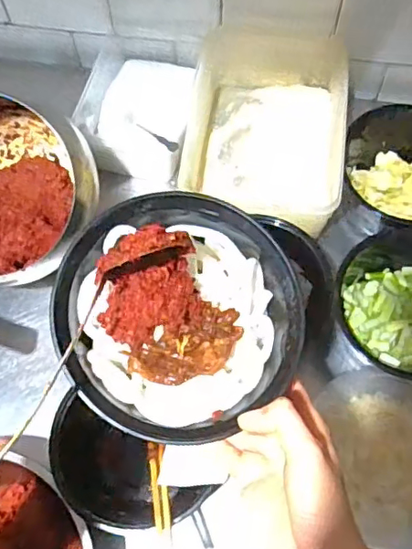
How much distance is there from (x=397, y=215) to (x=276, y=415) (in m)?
0.42

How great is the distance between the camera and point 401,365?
23.46 inches

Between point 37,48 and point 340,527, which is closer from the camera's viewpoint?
point 340,527

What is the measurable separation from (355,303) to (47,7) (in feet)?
1.93

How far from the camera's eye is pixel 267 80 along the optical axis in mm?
812

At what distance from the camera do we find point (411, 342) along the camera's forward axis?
1.953 ft

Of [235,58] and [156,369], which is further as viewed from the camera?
[235,58]

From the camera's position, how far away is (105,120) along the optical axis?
77.6 centimetres

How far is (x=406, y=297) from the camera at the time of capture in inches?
25.34

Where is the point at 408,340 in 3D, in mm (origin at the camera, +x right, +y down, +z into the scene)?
(222, 72, 597)

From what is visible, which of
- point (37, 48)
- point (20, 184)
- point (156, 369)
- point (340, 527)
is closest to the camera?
point (340, 527)

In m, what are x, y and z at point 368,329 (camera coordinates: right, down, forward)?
(0.185, 0.062, 0.625)

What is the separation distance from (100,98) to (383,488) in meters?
0.60

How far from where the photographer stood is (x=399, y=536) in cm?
52.9

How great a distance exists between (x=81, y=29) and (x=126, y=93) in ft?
0.40

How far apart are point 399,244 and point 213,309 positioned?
41.8 cm

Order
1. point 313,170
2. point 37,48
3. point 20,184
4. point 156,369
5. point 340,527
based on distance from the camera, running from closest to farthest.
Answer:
point 340,527 < point 156,369 < point 20,184 < point 313,170 < point 37,48

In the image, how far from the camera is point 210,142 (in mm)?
773

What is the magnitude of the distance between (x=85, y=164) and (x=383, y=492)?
47.0 cm

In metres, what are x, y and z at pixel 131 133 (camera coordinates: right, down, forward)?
(-0.105, -0.198, 0.788)

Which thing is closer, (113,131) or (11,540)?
(11,540)

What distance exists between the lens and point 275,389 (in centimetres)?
37.2

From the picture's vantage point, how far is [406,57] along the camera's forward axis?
0.76 metres
